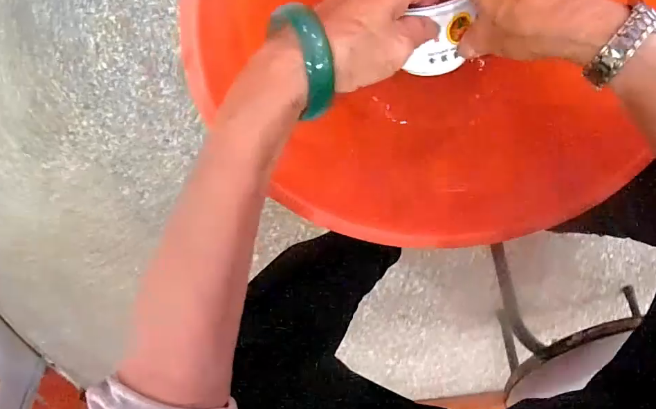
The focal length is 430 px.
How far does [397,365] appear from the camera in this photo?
0.921 m

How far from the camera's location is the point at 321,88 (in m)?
0.203

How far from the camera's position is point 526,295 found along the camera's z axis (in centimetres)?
70.2

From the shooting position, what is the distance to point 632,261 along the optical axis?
2.077 ft

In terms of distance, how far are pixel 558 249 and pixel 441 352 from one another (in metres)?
0.376

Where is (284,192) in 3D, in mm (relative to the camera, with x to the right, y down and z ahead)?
(-31, -9, 299)

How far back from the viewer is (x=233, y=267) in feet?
0.684

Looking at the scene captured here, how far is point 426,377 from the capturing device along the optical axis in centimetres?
94.7

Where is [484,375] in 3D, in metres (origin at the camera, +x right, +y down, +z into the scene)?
(0.360, 0.416, 0.918)

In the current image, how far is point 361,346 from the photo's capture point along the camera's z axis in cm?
88.6

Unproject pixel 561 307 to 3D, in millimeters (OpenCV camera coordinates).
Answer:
(448, 203, 725)

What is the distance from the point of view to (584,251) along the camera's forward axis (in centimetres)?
63.0

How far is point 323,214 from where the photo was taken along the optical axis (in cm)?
29.7
